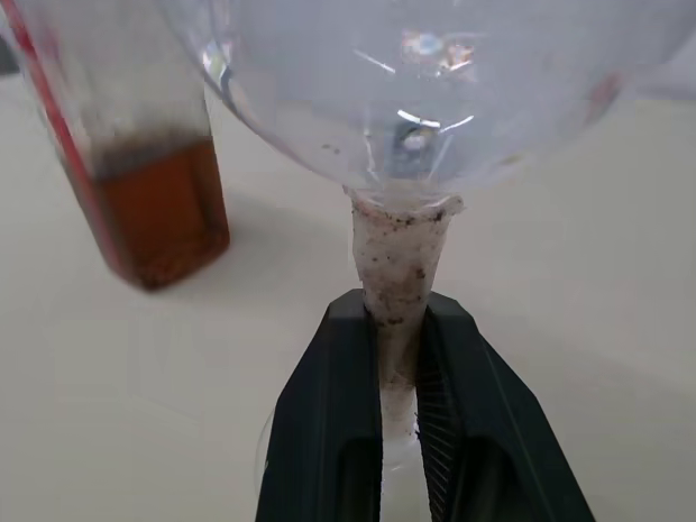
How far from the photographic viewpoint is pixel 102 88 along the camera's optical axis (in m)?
0.154

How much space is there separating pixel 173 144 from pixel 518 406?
0.543 ft

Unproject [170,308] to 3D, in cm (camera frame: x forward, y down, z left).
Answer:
(19.9, 2.1, 8.0)

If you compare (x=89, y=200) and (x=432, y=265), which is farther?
(x=89, y=200)

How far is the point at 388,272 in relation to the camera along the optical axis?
2.83 inches

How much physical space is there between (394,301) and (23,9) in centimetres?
15.2

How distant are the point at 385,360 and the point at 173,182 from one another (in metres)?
0.141

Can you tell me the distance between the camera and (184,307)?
200 millimetres

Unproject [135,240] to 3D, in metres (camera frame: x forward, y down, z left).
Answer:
(0.187, -0.009, 0.090)

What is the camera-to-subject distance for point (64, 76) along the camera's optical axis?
14.8cm

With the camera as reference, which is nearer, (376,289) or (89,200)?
(376,289)

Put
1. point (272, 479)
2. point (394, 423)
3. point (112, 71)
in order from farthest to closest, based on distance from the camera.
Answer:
point (112, 71), point (394, 423), point (272, 479)

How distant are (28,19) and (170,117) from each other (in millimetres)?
51

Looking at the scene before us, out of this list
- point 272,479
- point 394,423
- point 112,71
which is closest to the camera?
point 272,479

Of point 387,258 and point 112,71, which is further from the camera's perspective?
point 112,71

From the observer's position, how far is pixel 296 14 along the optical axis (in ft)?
0.209

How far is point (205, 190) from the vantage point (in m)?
0.200

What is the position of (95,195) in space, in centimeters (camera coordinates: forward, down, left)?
(17.2, -2.6, 9.9)

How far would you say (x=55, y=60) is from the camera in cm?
14.5

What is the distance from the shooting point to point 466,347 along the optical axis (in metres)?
0.072

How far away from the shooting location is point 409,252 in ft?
0.229

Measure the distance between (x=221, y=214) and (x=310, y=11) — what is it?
0.160 meters
